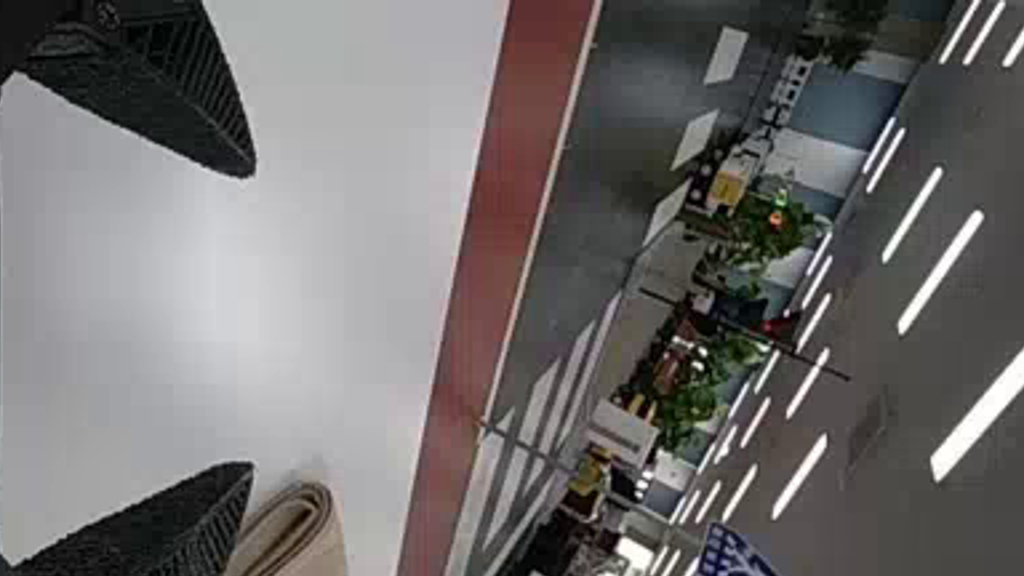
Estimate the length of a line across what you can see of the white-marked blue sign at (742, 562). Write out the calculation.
True size ≈ 43.8 cm
Edges: (701, 552), (776, 571)
Apparent size = sqrt((776 - 701)^2 + (571 - 552)^2) = 77 px
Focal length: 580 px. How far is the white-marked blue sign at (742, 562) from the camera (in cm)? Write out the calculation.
Distance = focal length * true size / apparent size = 580 * 43.8 / 77 = 329.9 cm
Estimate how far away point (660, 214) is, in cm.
674.3
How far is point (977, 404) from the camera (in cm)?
373.2
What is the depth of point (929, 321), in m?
5.153
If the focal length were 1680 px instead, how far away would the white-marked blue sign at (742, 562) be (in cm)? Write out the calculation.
Distance = focal length * true size / apparent size = 1680 * 43.8 / 77 = 955.6 cm
